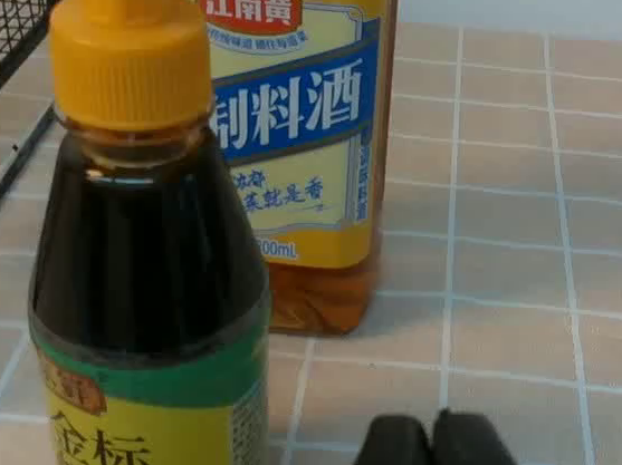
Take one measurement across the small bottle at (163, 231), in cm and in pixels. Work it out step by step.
Actual size: about 4.6 cm
Edge pixels: (41, 234), (253, 230)
Apparent size = sqrt((253 - 41)^2 + (234 - 230)^2) = 212 px
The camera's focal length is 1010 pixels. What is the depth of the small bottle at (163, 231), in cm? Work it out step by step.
Depth = focal length * actual size / apparent size = 1010 * 4.6 / 212 = 21.9 cm
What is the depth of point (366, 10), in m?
0.291
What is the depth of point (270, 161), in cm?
32.3
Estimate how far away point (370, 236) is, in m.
0.349
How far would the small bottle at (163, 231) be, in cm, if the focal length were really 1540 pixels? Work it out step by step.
Depth = focal length * actual size / apparent size = 1540 * 4.6 / 212 = 33.4 cm
